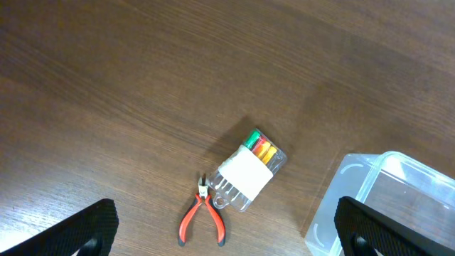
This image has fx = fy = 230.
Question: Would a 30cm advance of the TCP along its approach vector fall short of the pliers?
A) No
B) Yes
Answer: A) No

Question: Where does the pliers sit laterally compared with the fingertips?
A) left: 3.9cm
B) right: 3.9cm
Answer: A) left: 3.9cm

